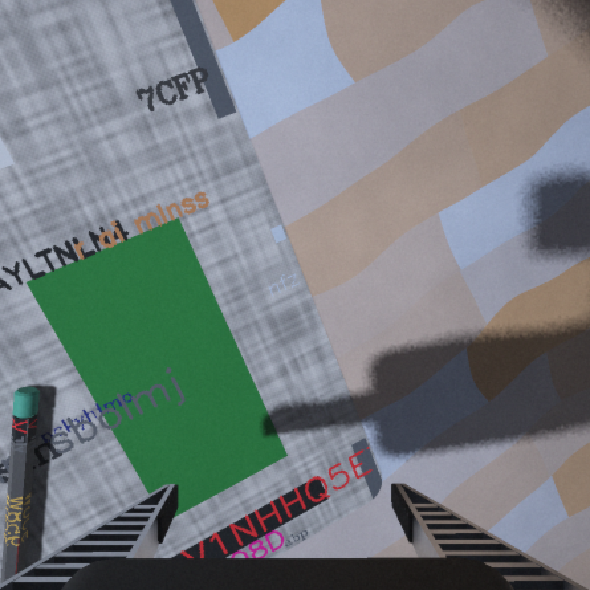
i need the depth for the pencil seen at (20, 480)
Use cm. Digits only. 18.0
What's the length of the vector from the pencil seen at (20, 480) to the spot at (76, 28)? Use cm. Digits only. 18.3
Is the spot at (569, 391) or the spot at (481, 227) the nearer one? spot at (481, 227)
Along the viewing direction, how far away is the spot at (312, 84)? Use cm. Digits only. 19.6
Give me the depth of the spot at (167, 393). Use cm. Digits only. 20.1
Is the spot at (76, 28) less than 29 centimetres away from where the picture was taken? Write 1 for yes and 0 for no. 1
